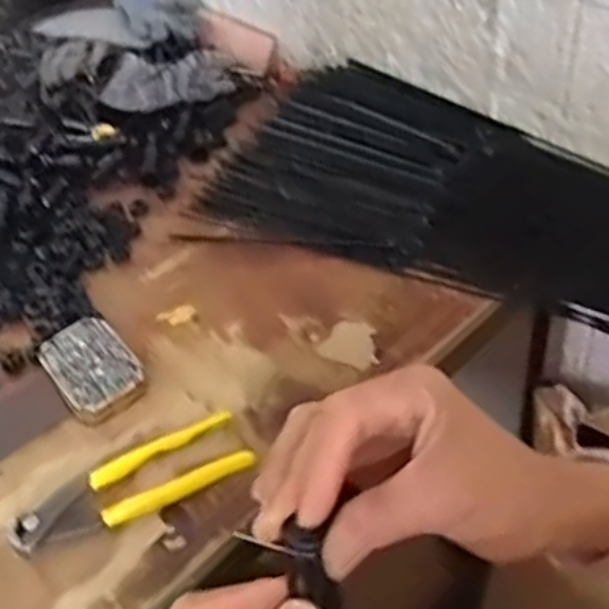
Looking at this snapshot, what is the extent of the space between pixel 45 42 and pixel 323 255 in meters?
0.52

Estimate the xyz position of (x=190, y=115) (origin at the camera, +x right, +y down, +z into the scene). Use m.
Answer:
(-0.124, -0.205, 0.844)

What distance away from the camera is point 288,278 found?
0.70m

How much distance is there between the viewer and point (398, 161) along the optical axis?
2.464ft

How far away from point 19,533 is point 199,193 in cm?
35.9

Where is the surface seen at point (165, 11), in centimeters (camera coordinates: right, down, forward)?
(-17.5, -36.7, 95.5)

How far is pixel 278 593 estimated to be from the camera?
33.1 cm

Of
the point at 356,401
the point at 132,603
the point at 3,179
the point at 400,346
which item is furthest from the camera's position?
the point at 3,179

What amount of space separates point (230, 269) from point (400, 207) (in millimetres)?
163

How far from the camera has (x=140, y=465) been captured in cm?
58.7

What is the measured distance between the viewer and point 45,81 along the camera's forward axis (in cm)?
88.8

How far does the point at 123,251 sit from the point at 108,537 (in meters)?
0.27

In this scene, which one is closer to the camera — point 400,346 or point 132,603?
point 132,603

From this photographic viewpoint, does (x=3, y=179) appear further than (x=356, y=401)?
Yes

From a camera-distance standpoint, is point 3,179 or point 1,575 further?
point 3,179

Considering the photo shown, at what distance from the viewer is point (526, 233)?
71.2 cm

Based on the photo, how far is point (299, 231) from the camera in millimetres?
741

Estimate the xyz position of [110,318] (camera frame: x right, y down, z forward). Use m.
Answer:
(-0.169, 0.011, 0.695)

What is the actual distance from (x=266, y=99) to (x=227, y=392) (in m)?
0.35

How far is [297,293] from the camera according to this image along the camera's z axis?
695 mm

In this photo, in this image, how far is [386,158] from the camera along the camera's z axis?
757 millimetres

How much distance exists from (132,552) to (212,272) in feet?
0.83

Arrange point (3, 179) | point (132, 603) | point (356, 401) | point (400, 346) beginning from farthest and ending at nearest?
point (3, 179) → point (400, 346) → point (132, 603) → point (356, 401)
